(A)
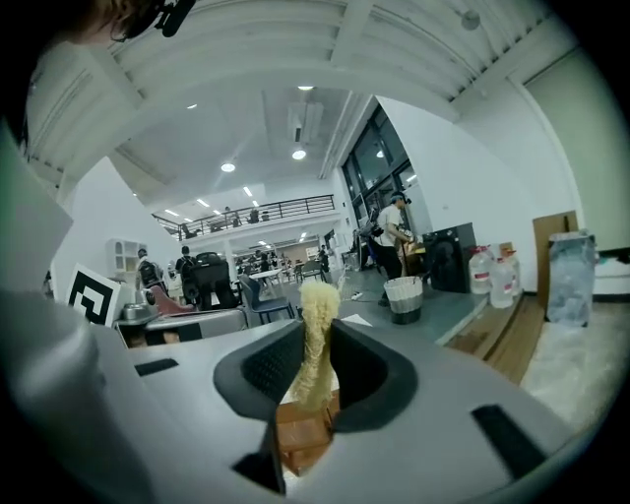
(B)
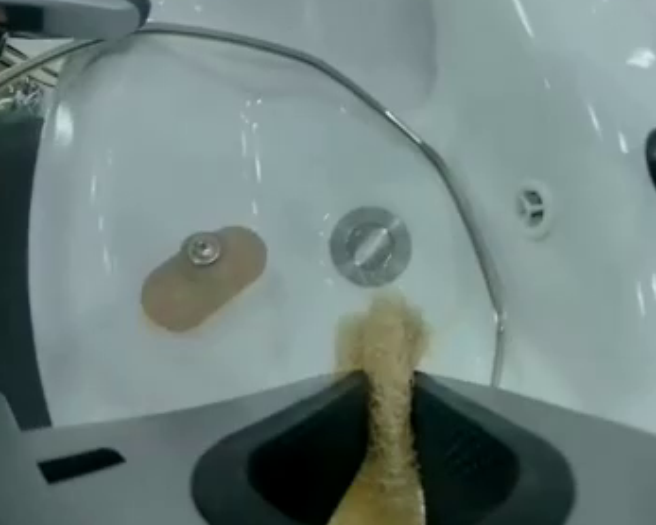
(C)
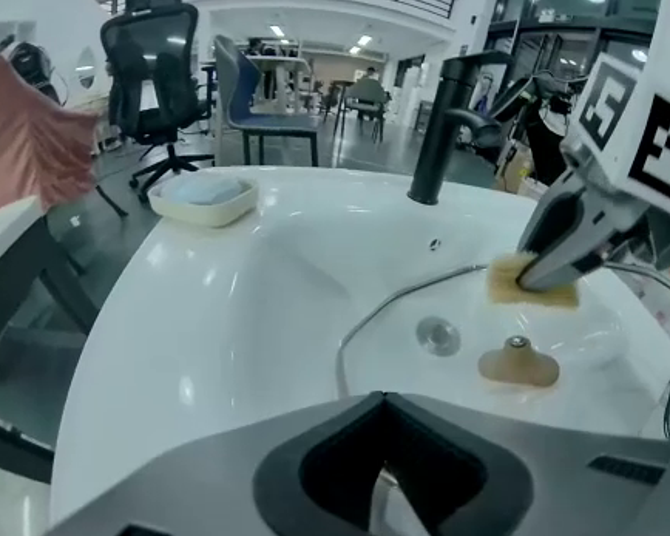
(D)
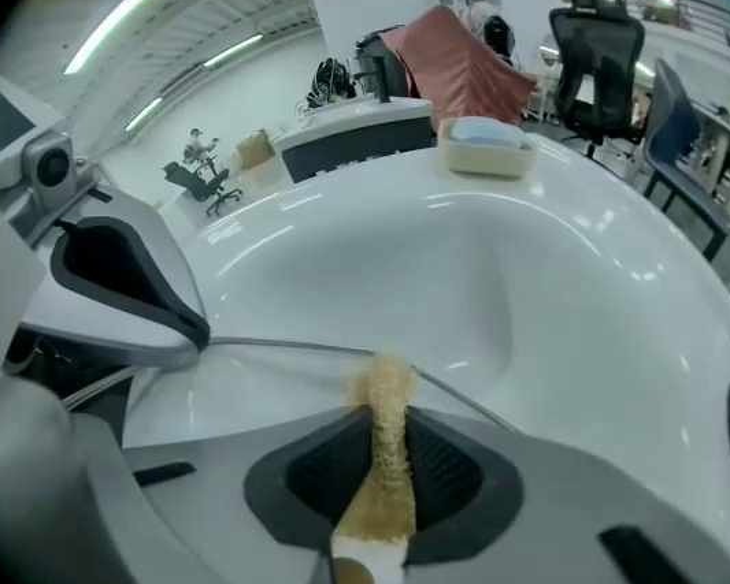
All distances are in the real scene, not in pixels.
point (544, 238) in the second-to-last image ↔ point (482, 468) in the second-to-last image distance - 0.2 m
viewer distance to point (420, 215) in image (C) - 0.3 m
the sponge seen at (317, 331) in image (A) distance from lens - 0.1 m
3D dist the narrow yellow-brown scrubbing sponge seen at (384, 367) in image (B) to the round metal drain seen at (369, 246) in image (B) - 0.1 m
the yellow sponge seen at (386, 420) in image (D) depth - 0.1 m
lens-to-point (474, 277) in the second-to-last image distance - 0.3 m
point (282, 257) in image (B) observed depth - 0.2 m
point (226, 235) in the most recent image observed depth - 0.2 m
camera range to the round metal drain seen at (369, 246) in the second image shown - 0.2 m
